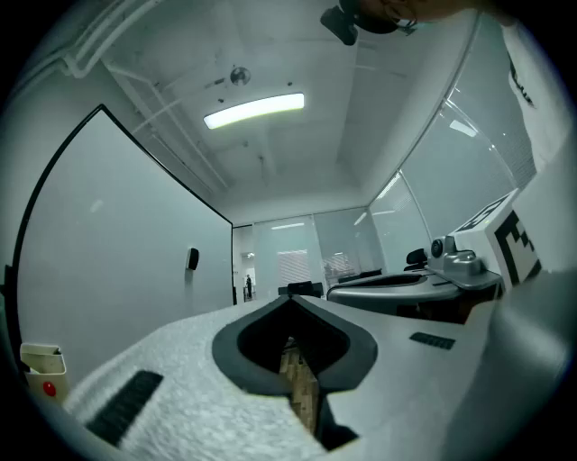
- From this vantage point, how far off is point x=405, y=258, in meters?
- 1.761 m.
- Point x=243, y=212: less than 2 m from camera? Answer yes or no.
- No.
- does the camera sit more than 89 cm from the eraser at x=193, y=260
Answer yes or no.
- No.
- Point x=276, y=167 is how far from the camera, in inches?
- 116.4 in.
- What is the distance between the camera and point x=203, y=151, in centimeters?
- 215.4 cm.
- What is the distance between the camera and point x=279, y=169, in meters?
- 3.056 m.
